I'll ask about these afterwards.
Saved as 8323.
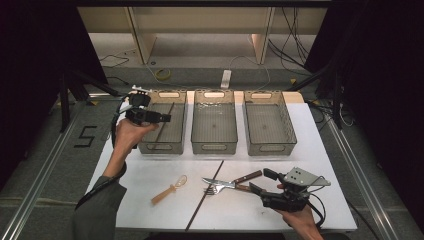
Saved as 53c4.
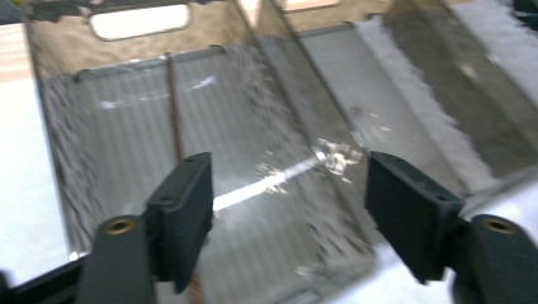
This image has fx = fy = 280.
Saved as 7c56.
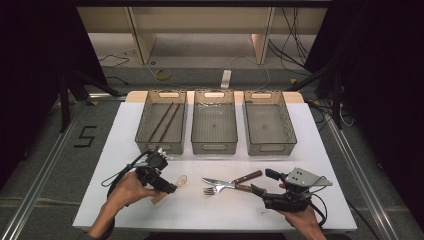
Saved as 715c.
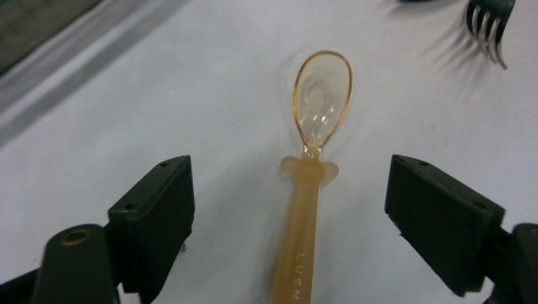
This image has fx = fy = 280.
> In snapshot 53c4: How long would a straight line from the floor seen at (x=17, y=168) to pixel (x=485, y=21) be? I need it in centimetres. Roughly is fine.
They're about 58 centimeters apart.
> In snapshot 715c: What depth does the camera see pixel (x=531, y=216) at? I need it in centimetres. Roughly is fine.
About 15 centimeters.
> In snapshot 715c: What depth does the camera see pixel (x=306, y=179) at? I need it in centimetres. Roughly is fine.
Depth: 13 centimeters.
